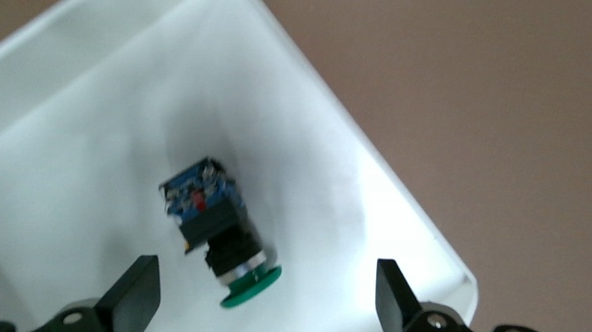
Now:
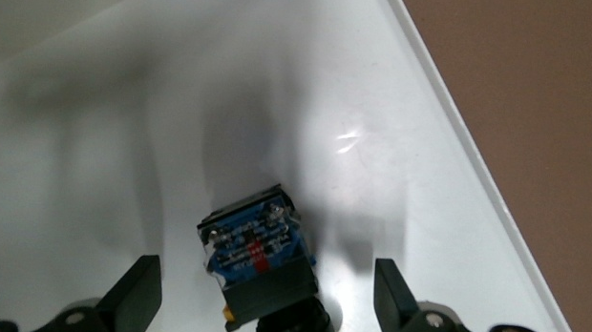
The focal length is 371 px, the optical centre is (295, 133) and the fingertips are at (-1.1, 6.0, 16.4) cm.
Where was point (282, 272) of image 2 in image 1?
[214, 209]
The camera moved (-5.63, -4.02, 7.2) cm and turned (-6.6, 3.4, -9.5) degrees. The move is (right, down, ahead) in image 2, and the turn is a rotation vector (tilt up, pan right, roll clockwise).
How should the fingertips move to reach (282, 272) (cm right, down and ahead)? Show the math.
In image 1: (214, 209)
Lens distortion: small
Corrected for the turn = (214, 209) rotated by (6.6, -3.4, 9.5) degrees = (184, 150)
Parallax in y = 150 - 272 = -122 px
Pixels from centre = 150 - 133 = 17 px
Depth = (focal length × move down - pixels from centre × move ahead) / parallax = (371 × (-4.02) - 17 × 7.2) / (-122) = (-1491.42 - 122.4) / (-122) = -1613.82 / (-122) = 13.2 cm
Right of the camera = (x - centre x) × depth / focal length = (282 - 295) × 13.2 / 371 = -0.5 cm
Down from the camera = (y - centre y) × depth / focal length = (272 - 133) × 13.2 / 371 = 4.9 cm
Offset = (right, down, depth) - fingertips = (-0.5, 4.9, 13.2) - (-1.1, 6.0, 16.4) = (0.6, -1.1, -3.2) cm
Is that point where the fingertips would close? maybe
